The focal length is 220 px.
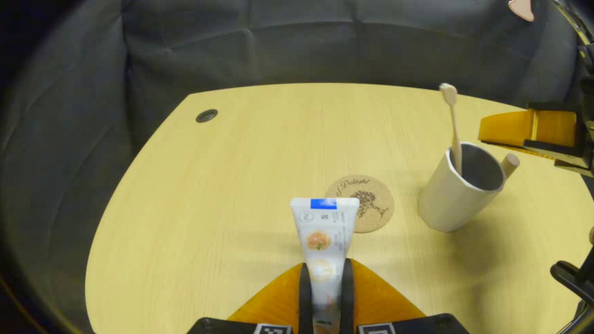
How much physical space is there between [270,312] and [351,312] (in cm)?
3.8

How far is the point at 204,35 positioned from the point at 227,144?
1.399ft

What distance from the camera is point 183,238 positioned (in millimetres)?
302

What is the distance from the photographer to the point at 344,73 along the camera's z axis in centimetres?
55.9

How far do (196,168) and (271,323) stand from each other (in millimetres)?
393

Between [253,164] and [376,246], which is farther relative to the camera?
[253,164]

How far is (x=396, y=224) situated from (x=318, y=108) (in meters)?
0.359

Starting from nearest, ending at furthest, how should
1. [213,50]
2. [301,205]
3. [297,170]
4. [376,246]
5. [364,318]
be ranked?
[364,318] < [301,205] < [376,246] < [297,170] < [213,50]

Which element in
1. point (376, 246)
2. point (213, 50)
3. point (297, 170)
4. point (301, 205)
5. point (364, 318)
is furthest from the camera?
point (213, 50)

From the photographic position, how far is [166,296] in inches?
9.11

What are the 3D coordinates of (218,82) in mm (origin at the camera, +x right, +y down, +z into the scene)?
(-263, -309, 633)

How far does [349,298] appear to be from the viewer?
9.2 cm

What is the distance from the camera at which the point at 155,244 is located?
296 mm

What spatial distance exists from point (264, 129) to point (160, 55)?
21.99 inches

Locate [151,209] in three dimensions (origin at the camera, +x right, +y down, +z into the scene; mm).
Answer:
(-284, 88, 349)

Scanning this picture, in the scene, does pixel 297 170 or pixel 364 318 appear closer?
pixel 364 318

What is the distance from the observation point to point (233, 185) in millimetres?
370

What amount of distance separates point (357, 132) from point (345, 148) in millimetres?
63

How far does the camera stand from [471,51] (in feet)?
1.317

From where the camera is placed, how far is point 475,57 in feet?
1.342

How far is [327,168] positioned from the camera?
1.244ft

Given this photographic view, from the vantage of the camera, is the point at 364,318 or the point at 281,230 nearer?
the point at 364,318

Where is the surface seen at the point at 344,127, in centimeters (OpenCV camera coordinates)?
(10.0, -9.7, 45.6)
